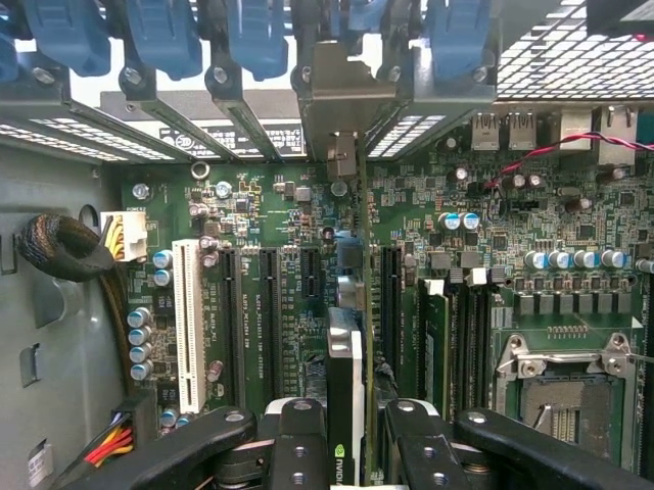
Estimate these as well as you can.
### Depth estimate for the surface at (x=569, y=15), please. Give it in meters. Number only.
0.094

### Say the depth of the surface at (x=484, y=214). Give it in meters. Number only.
0.207

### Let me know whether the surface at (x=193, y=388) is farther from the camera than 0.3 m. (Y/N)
N

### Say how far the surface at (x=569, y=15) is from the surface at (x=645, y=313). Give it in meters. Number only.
0.187

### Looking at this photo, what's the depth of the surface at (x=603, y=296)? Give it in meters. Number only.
0.208

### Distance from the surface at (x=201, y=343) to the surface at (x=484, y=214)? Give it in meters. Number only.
0.160

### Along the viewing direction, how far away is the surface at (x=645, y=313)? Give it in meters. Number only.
0.213

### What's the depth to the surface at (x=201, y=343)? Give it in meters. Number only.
0.205

